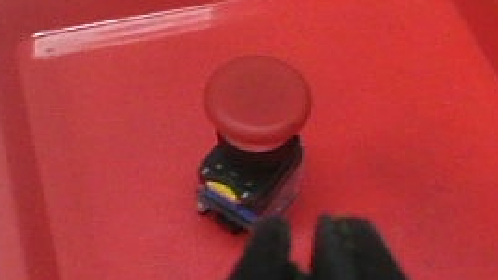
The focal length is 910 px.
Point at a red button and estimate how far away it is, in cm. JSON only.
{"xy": [256, 99], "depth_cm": 32.0}
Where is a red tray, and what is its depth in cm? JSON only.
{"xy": [461, 132], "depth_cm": 41.2}
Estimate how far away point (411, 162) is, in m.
0.40
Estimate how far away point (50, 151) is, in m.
0.38
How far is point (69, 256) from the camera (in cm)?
35.4
